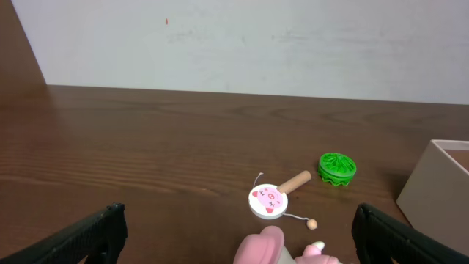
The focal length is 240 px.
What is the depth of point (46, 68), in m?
0.615
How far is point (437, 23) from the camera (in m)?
0.495
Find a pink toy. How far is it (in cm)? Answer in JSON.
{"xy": [261, 250], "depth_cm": 20.1}
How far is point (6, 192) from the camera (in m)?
0.313
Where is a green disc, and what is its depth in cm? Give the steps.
Pixel: (338, 167)
Opposite edges: (320, 161), (352, 176)
Apparent span = √((352 - 320)² + (176 - 161)²) = 35 px
True span ≈ 4.7 cm
Distance = focal length · true span / apparent span = 240 · 4.7 / 35 = 32.2 cm
